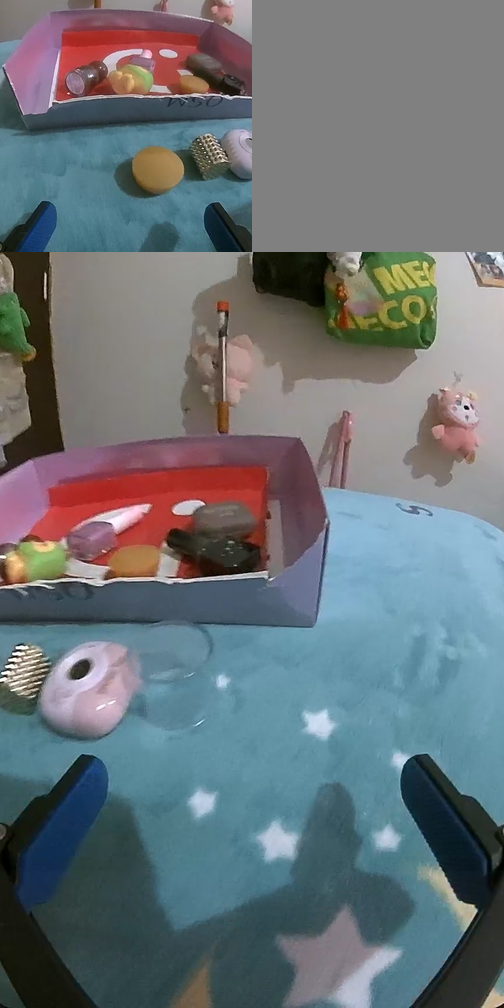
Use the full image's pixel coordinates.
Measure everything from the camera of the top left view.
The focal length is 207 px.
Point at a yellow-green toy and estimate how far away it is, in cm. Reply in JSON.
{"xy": [131, 79], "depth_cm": 19.3}
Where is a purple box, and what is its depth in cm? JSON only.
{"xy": [37, 82], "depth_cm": 21.4}
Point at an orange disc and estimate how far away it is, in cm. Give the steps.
Position in the image: (158, 170)
Endpoints: (138, 151), (174, 186)
Size in the image = √((174 − 138)² + (186 − 151)²) = 50 px
Physical size ≈ 3.7 cm
Distance = focal length × physical size / size in the image = 207 × 3.7 / 50 = 15.3 cm
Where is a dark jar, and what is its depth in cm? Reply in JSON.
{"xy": [86, 79], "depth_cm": 20.3}
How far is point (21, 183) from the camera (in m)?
0.143
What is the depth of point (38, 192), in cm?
14.0
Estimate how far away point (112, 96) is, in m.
0.156
